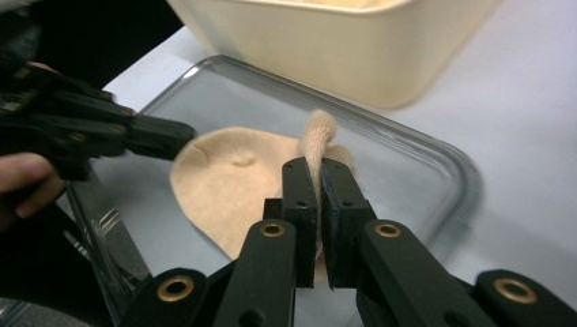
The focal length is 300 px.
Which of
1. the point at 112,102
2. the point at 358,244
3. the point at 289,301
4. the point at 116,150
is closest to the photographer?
the point at 289,301

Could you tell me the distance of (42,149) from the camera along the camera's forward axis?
0.17 meters

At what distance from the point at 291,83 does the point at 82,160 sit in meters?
0.16

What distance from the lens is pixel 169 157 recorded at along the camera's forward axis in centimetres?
20.4

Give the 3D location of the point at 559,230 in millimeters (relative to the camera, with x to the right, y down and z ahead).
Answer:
(119, 30, 129)

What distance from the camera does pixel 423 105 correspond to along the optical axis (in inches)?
7.63

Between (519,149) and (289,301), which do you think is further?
(519,149)

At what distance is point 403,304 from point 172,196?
20.6 centimetres

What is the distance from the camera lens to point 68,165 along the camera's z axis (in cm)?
17.8

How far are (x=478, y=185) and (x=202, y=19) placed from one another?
27.4 cm

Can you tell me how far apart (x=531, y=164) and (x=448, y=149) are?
0.126 ft

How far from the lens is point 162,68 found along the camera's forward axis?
0.37 metres

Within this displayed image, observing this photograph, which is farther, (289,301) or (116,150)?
(116,150)

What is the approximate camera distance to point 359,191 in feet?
0.29

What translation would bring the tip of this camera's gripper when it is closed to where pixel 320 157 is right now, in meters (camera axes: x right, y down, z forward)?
(0.007, -0.009, 0.032)

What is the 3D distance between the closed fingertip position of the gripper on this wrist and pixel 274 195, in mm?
74

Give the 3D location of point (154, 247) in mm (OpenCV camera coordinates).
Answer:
(-92, 58, 204)

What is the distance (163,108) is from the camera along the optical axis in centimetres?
31.1

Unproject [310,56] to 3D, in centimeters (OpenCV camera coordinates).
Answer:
(1.6, -7.5, 20.7)

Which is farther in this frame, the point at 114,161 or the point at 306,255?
the point at 114,161

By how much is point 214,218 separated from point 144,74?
0.28 metres

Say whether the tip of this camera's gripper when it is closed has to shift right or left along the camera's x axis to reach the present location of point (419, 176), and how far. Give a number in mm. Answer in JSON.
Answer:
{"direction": "right", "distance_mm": 65}

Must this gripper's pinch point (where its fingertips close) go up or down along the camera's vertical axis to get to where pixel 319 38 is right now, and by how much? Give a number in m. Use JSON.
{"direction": "up", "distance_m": 0.085}

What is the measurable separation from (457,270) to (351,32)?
0.13m

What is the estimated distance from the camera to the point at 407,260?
6.2 centimetres

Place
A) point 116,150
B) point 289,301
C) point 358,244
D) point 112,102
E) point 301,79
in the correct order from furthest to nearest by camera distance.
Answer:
1. point 301,79
2. point 112,102
3. point 116,150
4. point 358,244
5. point 289,301

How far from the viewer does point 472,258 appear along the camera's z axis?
5.26 inches
